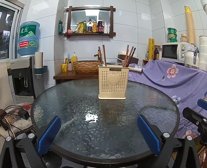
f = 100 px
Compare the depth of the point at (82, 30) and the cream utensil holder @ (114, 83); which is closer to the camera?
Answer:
the cream utensil holder @ (114, 83)
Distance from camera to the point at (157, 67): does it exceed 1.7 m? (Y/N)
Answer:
N
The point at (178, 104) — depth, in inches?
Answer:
23.8 in
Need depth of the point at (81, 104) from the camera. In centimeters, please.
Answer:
39.6 cm
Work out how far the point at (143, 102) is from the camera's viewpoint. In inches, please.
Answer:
17.0 in
